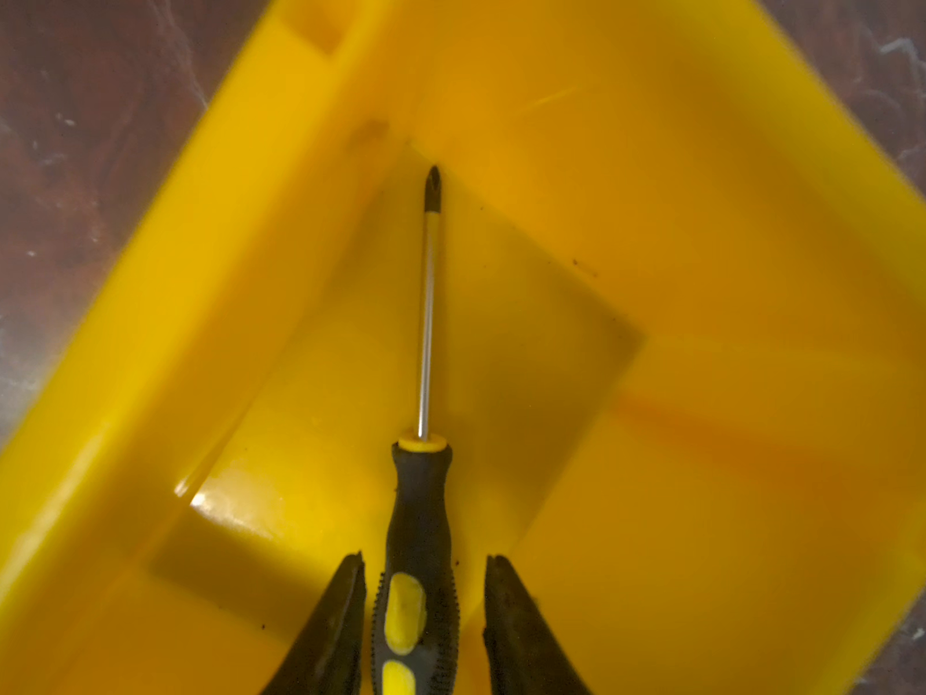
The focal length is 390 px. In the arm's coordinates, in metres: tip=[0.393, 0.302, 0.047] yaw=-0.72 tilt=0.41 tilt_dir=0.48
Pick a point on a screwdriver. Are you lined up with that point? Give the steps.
Screwdriver: pixel (419, 511)
Going straight down, the gripper lands at: (409, 538)
Error right in the image ≈ 0.003 m
Error up in the image ≈ 0.005 m
Image right, in the arm's axes = (cos(yaw), sin(yaw)) = (cos(-0.72), sin(-0.72)) = (0.752, -0.659)
Image up, in the arm's axes = (-sin(yaw), cos(yaw)) = (0.659, 0.752)
Move = error right · image right + error up · image up = 0.003 · (0.752, -0.659) + 0.005 · (0.659, 0.752) = (0.006, 0.002) m
Target = tip + move = (0.393, 0.302) + (0.006, 0.002) = (0.399, 0.304) m
Distance to move = √(0.006² + 0.002²) = 0.006 m
Lined up (within 0.02 m)? 0.006 < 0.02, so yes
